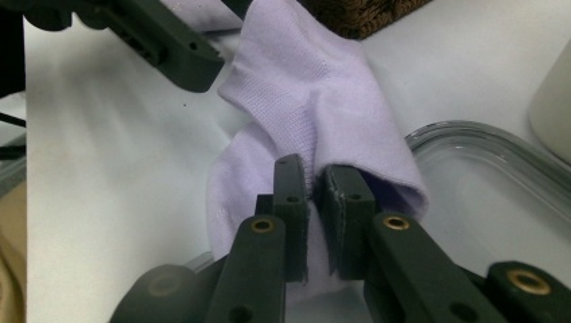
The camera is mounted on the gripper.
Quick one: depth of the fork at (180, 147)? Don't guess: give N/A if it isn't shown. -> N/A
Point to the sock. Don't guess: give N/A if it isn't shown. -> (317, 115)
